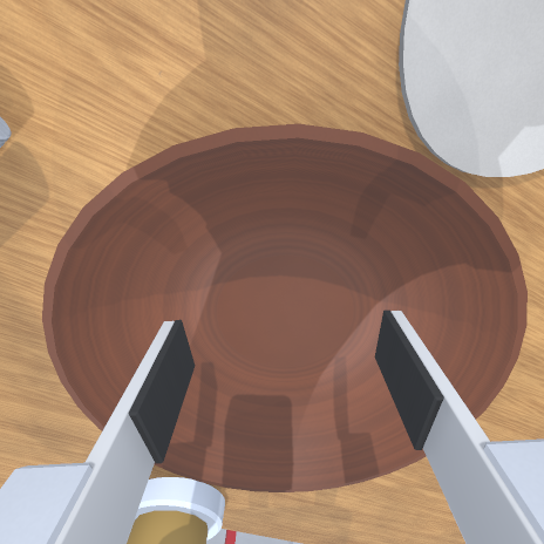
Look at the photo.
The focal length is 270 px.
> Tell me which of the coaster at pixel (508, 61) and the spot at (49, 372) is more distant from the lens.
The spot at (49, 372)
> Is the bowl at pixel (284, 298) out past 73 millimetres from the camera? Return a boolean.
True
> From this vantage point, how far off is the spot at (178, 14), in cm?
Roughly 10.0 centimetres
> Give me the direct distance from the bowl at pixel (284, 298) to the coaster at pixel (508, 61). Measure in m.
Roughly 0.126 metres
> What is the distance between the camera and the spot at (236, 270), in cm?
Roughly 13.7 centimetres
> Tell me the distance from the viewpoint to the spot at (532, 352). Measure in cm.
Roughly 16.0 centimetres
